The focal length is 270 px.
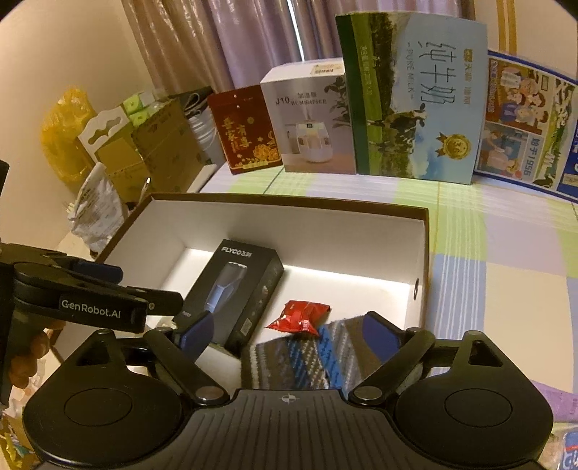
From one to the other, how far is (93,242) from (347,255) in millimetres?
1022

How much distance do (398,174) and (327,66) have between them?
20.8 centimetres

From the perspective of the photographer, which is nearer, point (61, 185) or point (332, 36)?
point (332, 36)

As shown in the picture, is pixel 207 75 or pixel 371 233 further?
pixel 207 75

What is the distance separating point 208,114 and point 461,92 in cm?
127.3

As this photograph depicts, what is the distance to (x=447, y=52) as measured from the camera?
0.227m

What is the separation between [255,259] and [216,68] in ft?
4.390

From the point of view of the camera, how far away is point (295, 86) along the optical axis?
1.143 feet

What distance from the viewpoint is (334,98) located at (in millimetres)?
345

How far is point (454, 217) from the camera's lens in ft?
1.105

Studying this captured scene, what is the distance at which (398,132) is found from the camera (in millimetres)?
352

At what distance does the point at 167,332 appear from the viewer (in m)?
0.091

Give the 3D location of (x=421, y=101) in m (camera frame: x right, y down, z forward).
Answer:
(0.180, -0.204, 0.299)

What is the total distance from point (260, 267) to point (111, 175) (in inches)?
40.10

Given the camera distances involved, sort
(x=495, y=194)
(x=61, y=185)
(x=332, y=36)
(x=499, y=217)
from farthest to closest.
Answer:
1. (x=61, y=185)
2. (x=332, y=36)
3. (x=495, y=194)
4. (x=499, y=217)

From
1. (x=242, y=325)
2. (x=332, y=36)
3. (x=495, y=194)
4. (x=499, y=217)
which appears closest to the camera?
(x=242, y=325)

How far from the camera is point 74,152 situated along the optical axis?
944 millimetres

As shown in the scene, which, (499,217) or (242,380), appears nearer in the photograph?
(242,380)

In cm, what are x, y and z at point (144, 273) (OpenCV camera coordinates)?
(-20.2, 3.3, 33.8)

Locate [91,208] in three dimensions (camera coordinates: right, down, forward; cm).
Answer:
(-77.4, -15.8, 84.0)

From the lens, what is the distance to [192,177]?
1218mm

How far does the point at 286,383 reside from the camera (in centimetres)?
23.0

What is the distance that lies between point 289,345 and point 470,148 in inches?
14.80
